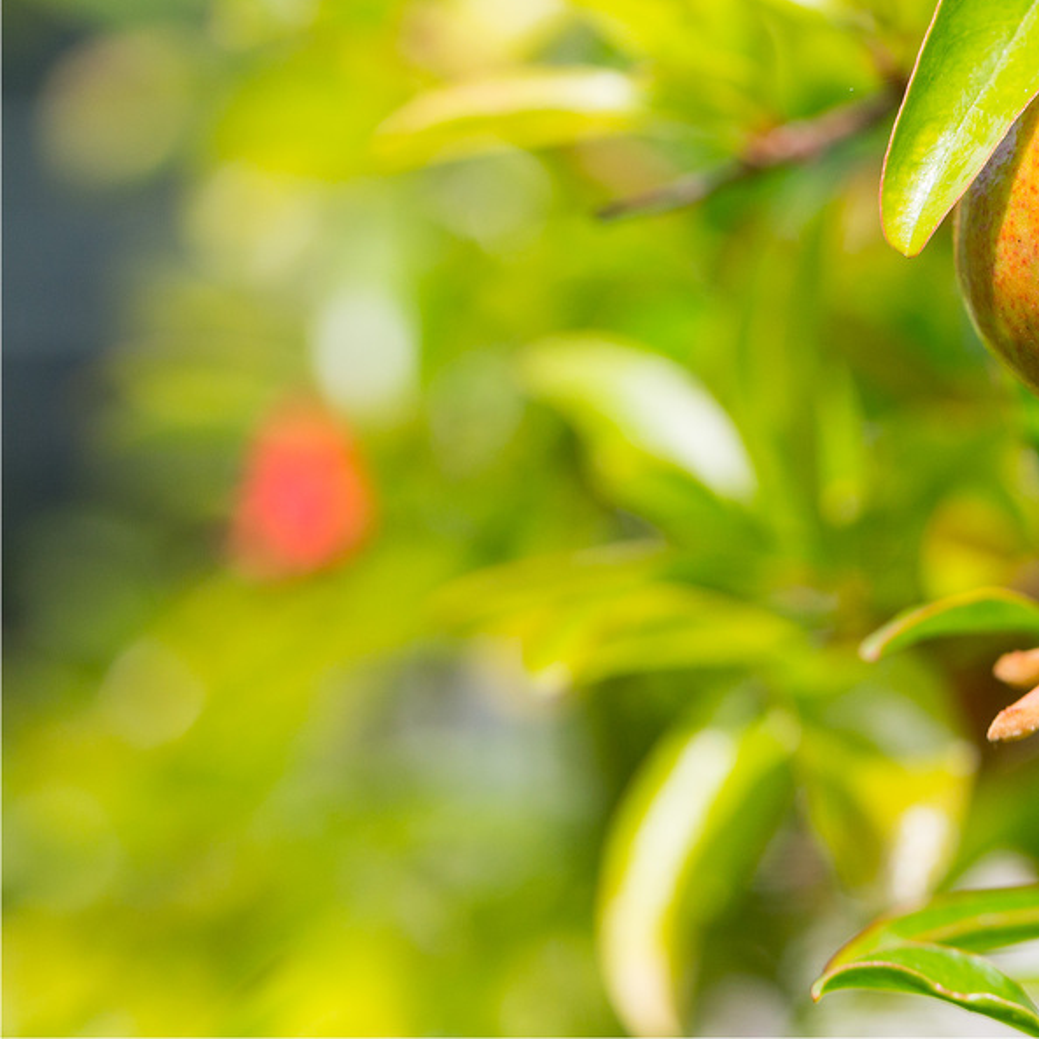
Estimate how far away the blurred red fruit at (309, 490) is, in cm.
155.2
